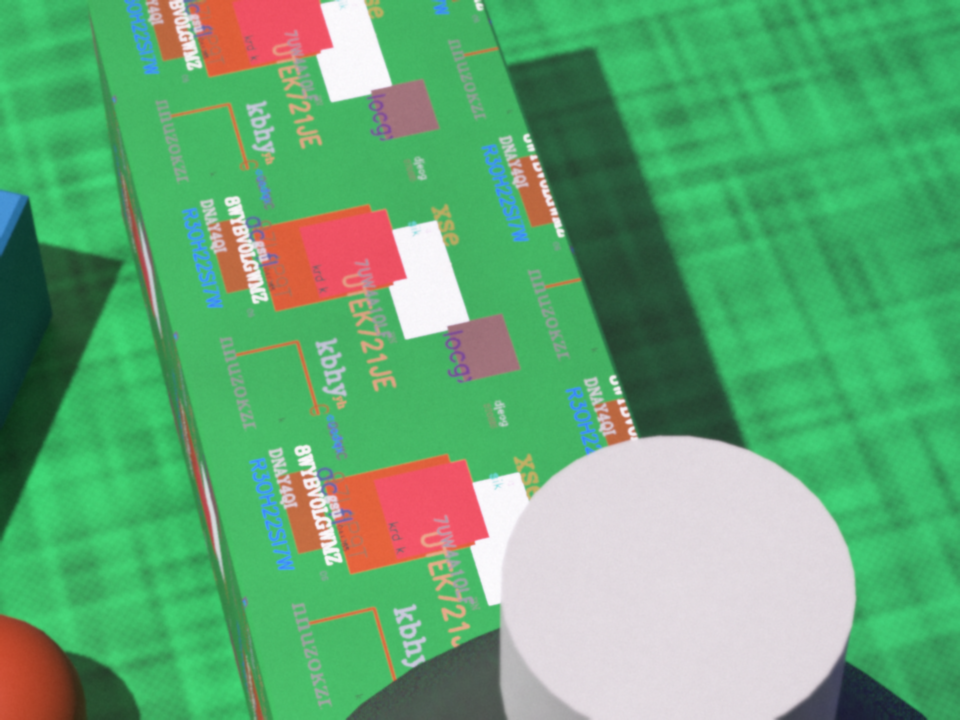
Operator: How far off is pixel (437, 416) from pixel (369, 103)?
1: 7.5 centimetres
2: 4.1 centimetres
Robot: 1
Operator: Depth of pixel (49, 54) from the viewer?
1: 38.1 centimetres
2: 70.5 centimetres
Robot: 2
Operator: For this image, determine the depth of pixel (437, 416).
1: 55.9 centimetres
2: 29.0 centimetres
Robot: 1
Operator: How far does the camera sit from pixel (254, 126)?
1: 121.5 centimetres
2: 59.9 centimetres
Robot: 2
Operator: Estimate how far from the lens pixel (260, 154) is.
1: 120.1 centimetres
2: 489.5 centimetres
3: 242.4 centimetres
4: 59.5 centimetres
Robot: 4
